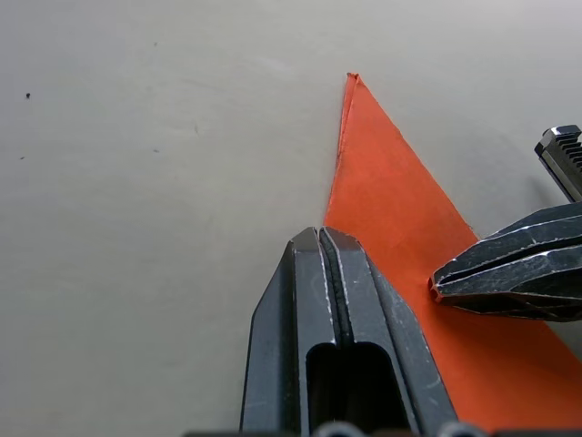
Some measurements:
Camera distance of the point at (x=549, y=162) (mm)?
Approximately 143 millimeters.
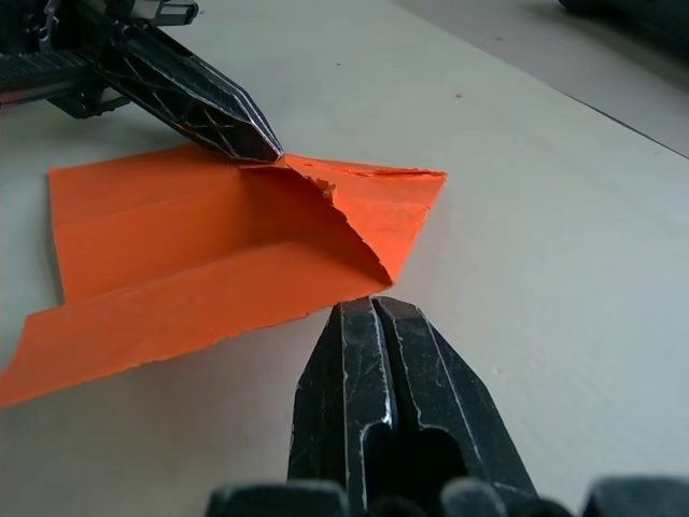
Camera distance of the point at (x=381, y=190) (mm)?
Approximately 166 millimeters.
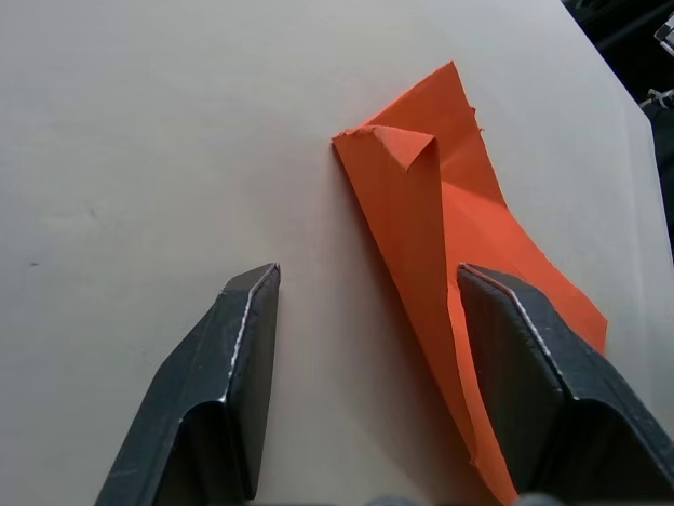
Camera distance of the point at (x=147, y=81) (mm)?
Approximately 109 millimeters.
